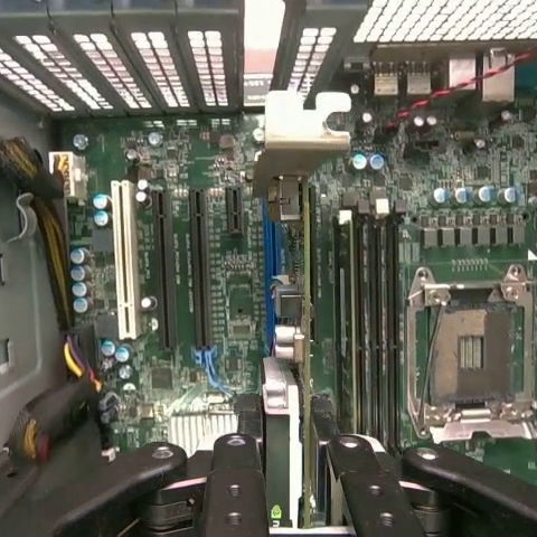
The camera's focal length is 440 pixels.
left or right: which way does the gpu at (283, 415) go to reach the CPU socket at (473, 352)?
right
The CPU socket at (473, 352) narrower than 100 millimetres? Yes or no?
yes
does moving the CPU socket at (473, 352) to the gpu at (283, 415) mean bringing it closer to the camera or farther from the camera?
closer
